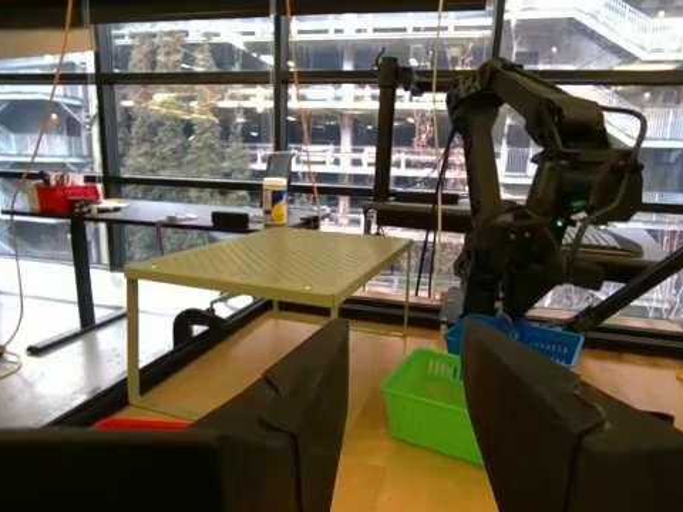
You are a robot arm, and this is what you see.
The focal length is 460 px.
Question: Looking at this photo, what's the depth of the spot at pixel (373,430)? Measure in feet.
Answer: Close to 1.5 ft.

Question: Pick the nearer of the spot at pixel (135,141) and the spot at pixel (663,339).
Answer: The spot at pixel (663,339) is the nearer one.

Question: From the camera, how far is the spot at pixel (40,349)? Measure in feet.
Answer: Close to 8.4 ft.

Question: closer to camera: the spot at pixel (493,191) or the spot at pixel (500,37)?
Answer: The spot at pixel (493,191) is closer.

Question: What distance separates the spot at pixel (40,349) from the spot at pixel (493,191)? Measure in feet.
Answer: 8.8 ft

